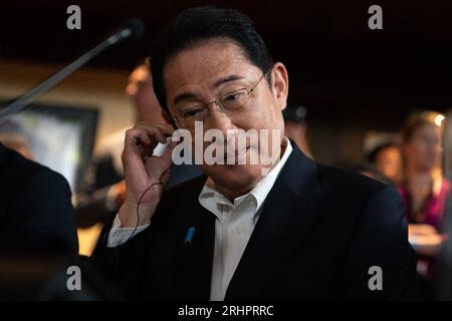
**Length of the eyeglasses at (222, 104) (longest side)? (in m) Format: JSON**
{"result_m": 0.14}

